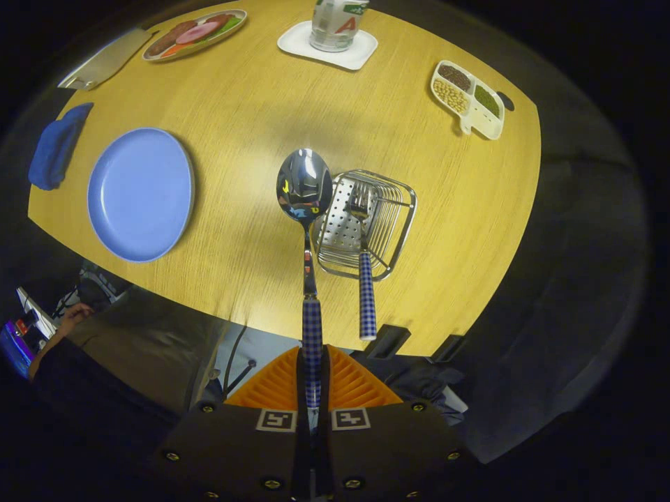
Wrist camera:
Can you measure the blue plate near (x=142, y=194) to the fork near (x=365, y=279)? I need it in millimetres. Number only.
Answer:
317
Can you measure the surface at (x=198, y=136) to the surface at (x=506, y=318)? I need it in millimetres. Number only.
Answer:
717
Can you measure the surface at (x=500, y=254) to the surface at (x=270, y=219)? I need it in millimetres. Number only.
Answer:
417
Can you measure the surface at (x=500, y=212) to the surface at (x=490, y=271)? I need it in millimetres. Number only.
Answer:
131
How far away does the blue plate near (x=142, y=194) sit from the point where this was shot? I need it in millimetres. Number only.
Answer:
224
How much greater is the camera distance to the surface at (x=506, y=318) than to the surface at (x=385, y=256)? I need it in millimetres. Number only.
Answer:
96
